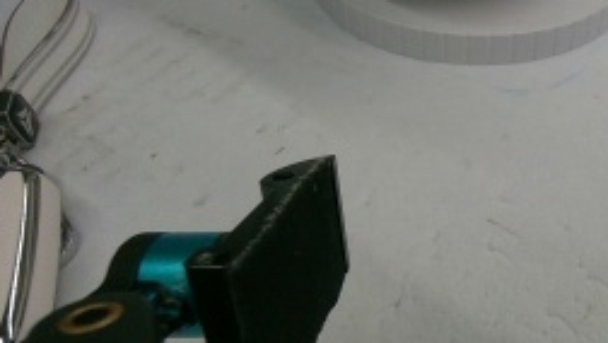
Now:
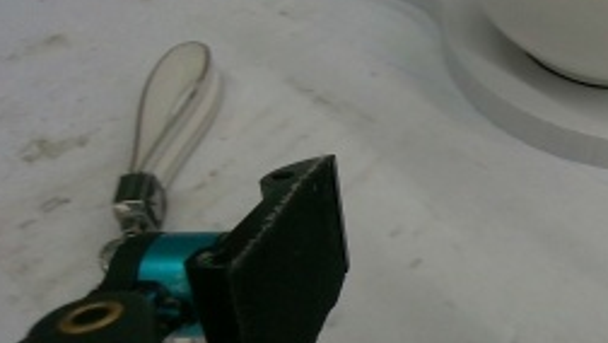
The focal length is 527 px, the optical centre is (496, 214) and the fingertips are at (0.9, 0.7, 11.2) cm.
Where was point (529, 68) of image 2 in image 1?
out of view
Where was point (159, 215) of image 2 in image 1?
[30, 131]
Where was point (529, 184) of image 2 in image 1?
[390, 83]
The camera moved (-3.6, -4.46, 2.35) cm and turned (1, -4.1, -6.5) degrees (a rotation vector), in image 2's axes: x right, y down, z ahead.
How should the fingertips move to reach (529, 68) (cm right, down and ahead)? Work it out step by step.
Match in image 1: out of view, so can't triangulate
Depth by eye ≈ 22.8 cm
Right of the camera = (x - centre x) * depth / focal length = (529 - 496) * 22.8 / 527 = 1.4 cm
Down from the camera = (y - centre y) * depth / focal length = (68 - 214) * 22.8 / 527 = -6.3 cm
Offset = (right, down, depth) - fingertips = (1.4, -6.3, 22.8) - (0.9, 0.7, 11.2) = (0.5, -7.0, 11.6) cm
Between the fingers? no
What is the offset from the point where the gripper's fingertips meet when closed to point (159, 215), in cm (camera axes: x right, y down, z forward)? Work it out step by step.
Match in image 1: (30, 131)
Lens distortion: small
With the camera's turn undone = (30, 131) rotated by (-1, 4.1, 6.5) degrees = (105, 98)
Parallax in y = 98 - 215 = -117 px
Pixels from centre = 98 - 214 = -116 px
Depth = (focal length * move down - pixels from centre * move ahead) / parallax = (527 * (-4.46) - (-116) * 2.35) / (-117) = (-2350.42 - (-272.6)) / (-117) = -2077.82 / (-117) = 17.8 cm
Right of the camera = (x - centre x) * depth / focal length = (159 - 496) * 17.8 / 527 = -11.4 cm
Down from the camera = (y - centre y) * depth / focal length = (215 - 214) * 17.8 / 527 = 0.0 cm
Offset = (right, down, depth) - fingertips = (-11.4, 0.0, 17.8) - (0.9, 0.7, 11.2) = (-12.3, -0.7, 6.6) cm
Between the fingers? no
